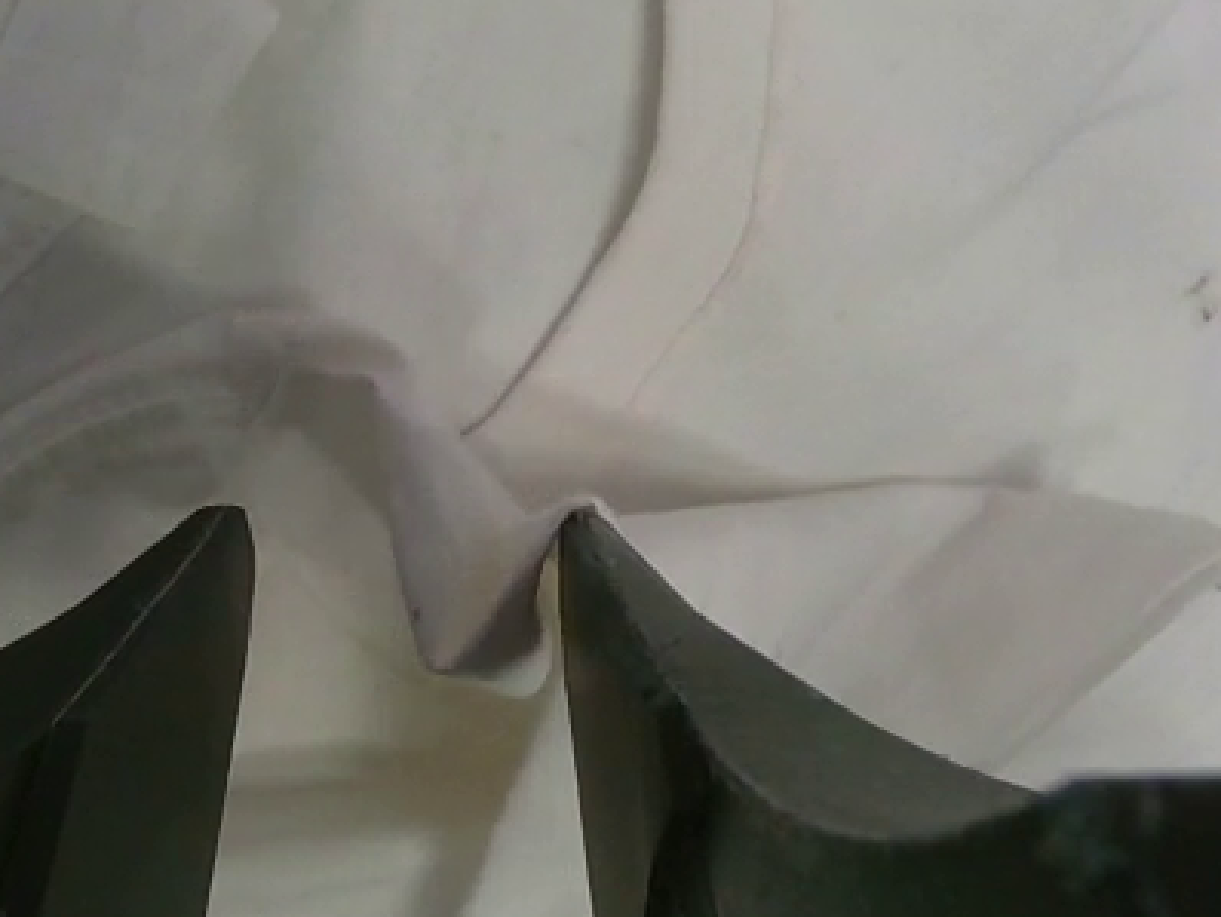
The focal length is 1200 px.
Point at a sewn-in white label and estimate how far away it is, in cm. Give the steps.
Location: (130, 41)
Edges: (12, 10), (220, 114)
Size in pixels = sqrt((220 - 12)^2 + (114 - 10)^2) = 233 px
Real size ≈ 2.6 cm
Depth = focal length * real size / size in pixels = 1200 * 2.6 / 233 = 13.4 cm
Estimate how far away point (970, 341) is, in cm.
23.6
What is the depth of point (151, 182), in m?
0.141
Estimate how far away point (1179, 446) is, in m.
0.300
